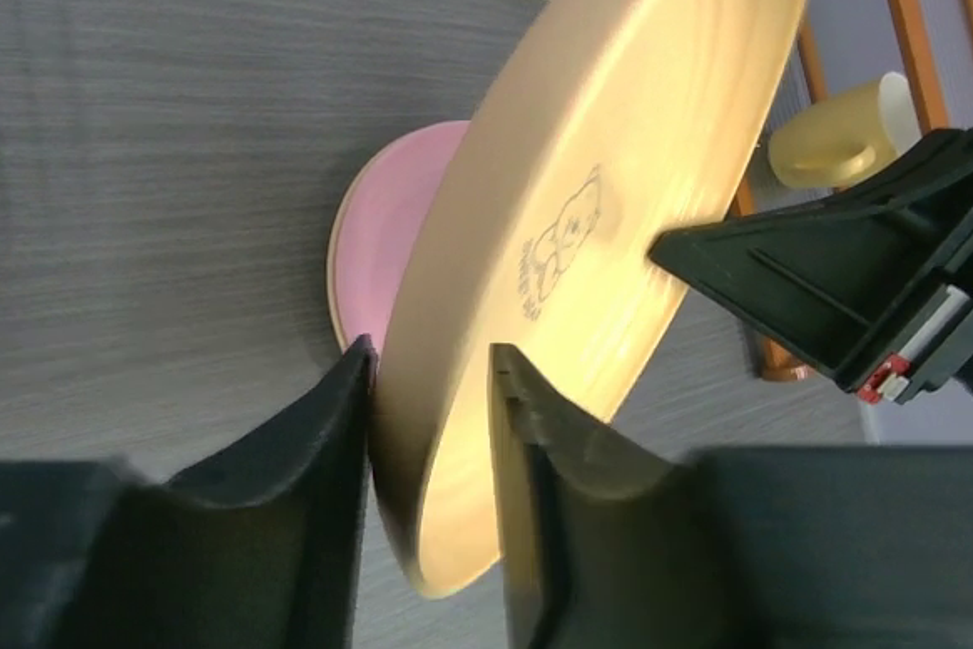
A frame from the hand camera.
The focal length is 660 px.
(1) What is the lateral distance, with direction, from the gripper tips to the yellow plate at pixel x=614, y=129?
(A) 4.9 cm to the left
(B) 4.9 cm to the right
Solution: B
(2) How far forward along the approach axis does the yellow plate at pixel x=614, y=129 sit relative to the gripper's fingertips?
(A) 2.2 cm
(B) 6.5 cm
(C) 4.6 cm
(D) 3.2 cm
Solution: B
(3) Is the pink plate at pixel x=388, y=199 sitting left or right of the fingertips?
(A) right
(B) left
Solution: B
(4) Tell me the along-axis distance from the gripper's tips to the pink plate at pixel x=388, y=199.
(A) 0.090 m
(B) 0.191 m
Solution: B
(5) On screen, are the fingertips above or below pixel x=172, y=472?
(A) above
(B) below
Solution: A
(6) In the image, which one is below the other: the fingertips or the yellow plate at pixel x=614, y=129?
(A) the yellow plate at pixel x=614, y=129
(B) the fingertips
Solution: B
